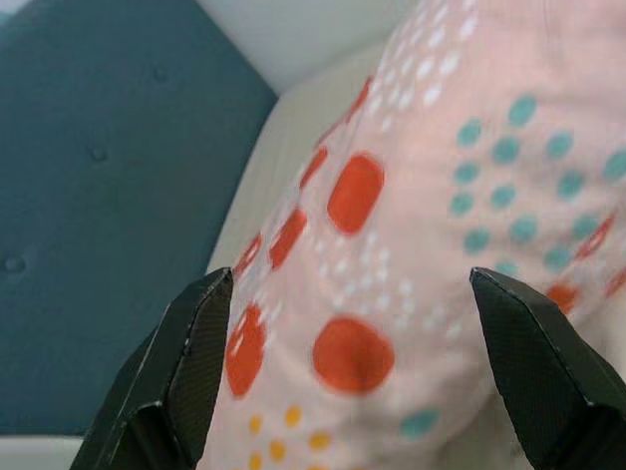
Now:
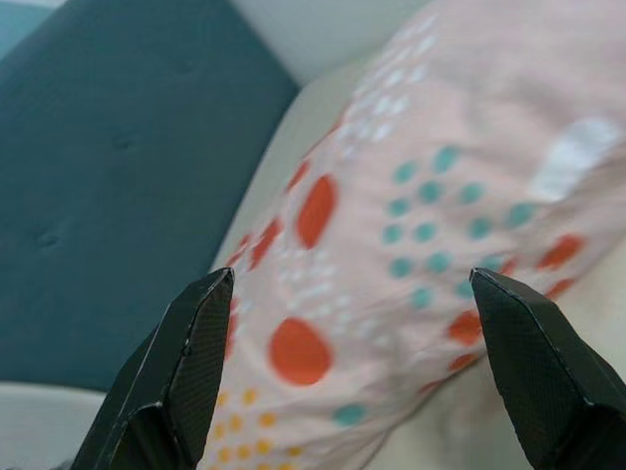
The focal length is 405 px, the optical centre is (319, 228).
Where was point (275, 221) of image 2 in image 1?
[297, 212]
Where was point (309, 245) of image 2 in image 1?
[351, 232]
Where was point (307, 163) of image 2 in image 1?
[324, 150]
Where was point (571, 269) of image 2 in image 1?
out of view
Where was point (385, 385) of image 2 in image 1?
[461, 383]
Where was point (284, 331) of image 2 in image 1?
[332, 332]
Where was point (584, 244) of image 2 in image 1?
out of view
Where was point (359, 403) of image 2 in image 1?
[431, 408]
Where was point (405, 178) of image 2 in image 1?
[472, 139]
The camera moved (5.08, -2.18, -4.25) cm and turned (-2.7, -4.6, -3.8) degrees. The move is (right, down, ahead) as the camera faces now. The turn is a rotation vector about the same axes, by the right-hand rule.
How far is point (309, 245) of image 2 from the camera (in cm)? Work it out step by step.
In image 1: (351, 232)
Lens distortion: small
Without the rotation = (351, 232) rotated by (2.7, 4.6, 3.8) degrees = (384, 216)
Disparity in x = 384 − 309 = 75 px
Pixels from centre = 384 − 319 = 65 px
Depth = (focal length × move right − pixels from centre × move ahead) / disparity = (405 × 5.08 − 65 × (-4.25)) / 75 = (2057.4 − (-276.25)) / 75 = 2333.65 / 75 = 31.1 cm
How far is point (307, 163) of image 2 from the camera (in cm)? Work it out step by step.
In image 1: (324, 150)
Lens distortion: small
Without the rotation = (324, 150) rotated by (2.7, 4.6, 3.8) degrees = (363, 131)
Disparity in x = 363 − 307 = 56 px
Pixels from centre = 363 − 319 = 44 px
Depth = (focal length × move right − pixels from centre × move ahead) / disparity = (405 × 5.08 − 44 × (-4.25)) / 56 = (2057.4 − (-187)) / 56 = 2244.4 / 56 = 40.1 cm
